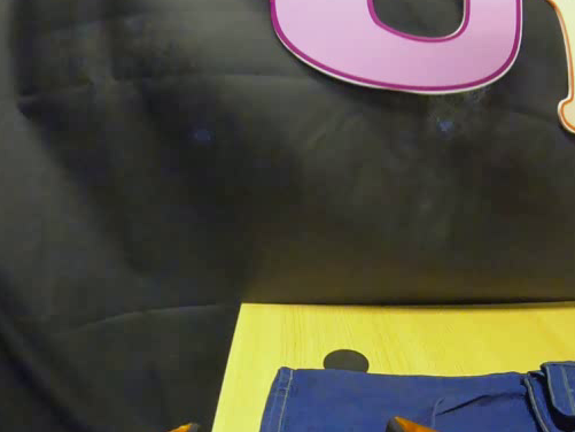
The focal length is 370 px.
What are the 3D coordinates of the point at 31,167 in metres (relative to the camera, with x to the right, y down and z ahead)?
(-0.324, -0.087, 0.386)

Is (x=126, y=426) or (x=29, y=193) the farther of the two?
(x=126, y=426)

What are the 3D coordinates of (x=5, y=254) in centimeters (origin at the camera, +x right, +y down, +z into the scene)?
(-40.6, 4.1, 41.4)

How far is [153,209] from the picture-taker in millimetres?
426

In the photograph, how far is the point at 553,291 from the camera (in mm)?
493

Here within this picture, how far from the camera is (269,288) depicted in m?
0.48

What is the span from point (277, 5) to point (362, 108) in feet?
0.52

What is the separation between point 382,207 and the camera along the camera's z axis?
43.0 centimetres

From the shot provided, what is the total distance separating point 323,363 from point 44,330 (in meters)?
0.43

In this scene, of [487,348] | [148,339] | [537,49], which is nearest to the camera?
[537,49]

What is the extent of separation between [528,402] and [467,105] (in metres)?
0.39

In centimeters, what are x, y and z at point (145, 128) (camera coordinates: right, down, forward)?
(-15.7, -11.7, 38.3)

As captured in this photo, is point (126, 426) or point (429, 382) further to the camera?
point (126, 426)

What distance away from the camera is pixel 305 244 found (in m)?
0.45

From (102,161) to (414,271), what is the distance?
0.43 meters

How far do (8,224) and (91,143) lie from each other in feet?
0.61

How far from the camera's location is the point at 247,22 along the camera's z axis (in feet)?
1.11

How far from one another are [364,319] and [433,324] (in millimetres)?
103

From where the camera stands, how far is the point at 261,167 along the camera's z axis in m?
0.41

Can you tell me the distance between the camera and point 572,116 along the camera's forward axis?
36.8 centimetres

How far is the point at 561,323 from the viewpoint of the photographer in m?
0.46

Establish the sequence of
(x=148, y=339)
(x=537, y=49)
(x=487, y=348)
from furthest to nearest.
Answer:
(x=148, y=339)
(x=487, y=348)
(x=537, y=49)
